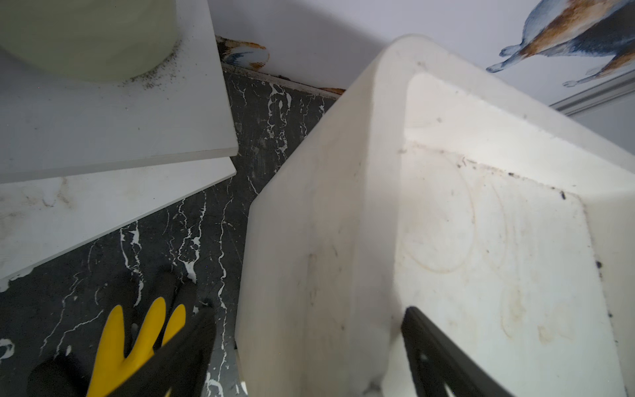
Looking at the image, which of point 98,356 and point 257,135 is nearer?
point 98,356

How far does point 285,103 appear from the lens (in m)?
0.371

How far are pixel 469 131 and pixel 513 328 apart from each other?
0.117 metres

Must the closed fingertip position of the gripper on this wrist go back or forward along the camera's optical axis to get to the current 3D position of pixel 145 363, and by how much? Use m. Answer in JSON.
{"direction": "back", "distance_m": 0.030}

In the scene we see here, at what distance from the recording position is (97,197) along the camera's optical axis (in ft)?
0.792

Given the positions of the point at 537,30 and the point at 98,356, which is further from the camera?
the point at 537,30

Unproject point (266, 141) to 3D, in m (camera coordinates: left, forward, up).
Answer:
(0.070, 0.345, 0.078)

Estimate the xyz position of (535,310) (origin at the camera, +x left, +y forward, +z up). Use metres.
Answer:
(-0.145, 0.144, -0.070)

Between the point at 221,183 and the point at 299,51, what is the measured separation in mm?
213

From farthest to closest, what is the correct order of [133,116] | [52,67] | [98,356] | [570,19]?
[570,19]
[98,356]
[133,116]
[52,67]

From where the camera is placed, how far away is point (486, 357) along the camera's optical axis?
0.415 ft

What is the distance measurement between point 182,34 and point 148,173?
6.52 inches

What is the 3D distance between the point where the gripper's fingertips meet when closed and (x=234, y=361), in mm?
246

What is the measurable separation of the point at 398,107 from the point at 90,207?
31.3 cm

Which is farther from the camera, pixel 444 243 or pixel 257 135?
pixel 257 135

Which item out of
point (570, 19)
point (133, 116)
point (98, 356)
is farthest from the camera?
point (570, 19)

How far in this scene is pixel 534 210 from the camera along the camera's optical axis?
160 millimetres

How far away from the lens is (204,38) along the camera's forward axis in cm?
17.0

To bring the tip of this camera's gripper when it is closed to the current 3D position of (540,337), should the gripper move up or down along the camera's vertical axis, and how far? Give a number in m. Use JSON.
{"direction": "down", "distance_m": 0.033}

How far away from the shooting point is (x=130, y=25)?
0.111 metres

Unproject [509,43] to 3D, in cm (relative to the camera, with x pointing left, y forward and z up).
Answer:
(-29.7, 33.3, 21.3)

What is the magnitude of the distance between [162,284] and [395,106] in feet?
0.941

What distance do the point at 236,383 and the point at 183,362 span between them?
0.859 feet

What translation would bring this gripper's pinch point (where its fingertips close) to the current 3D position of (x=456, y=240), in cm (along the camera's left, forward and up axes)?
(-8.6, 3.7, 2.5)

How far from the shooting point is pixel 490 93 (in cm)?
9.9

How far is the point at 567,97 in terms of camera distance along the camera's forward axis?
46.4cm

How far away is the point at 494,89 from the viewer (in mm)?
100
